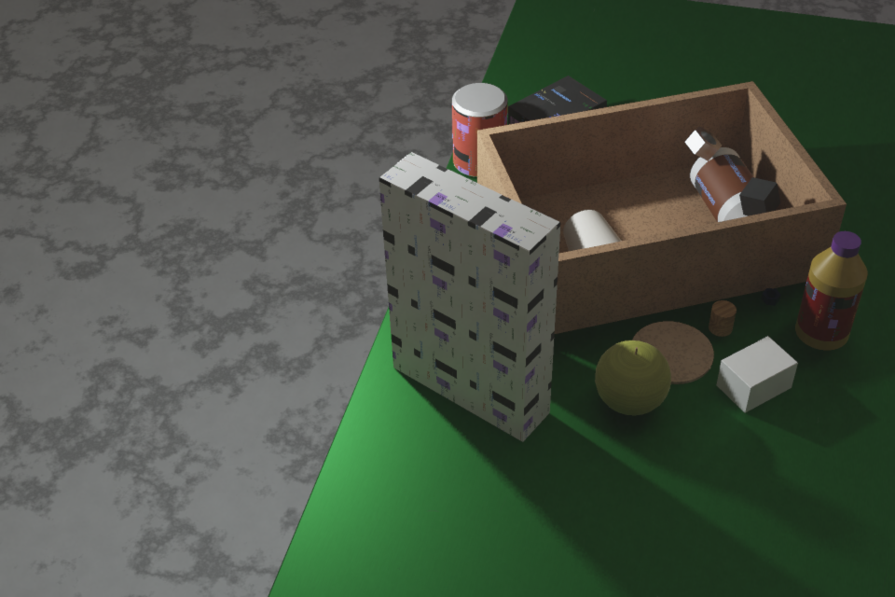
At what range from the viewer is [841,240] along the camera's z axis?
1381 millimetres

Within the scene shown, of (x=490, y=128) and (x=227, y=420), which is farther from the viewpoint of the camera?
(x=227, y=420)

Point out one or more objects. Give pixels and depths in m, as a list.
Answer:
- bottle (832, 294): 1.400 m
- block (756, 374): 1.380 m

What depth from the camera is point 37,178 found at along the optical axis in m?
3.18

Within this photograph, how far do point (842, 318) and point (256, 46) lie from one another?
2.50 meters

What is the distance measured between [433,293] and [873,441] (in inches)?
20.19

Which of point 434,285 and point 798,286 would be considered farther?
point 798,286

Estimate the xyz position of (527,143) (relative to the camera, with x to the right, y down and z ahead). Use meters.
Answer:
(0.103, -0.200, 1.601)

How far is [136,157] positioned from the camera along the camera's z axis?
3234 millimetres

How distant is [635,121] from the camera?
1.62 meters

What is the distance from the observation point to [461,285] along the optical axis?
4.177 feet

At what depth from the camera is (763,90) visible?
183.3 cm

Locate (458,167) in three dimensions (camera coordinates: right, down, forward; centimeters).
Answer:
(1.5, -18.0, 170.5)

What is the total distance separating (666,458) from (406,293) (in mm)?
335

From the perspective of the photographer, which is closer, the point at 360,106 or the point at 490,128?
the point at 490,128

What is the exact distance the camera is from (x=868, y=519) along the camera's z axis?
1.29 meters

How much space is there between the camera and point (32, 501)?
245.9 cm

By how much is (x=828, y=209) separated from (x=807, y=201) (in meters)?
0.07
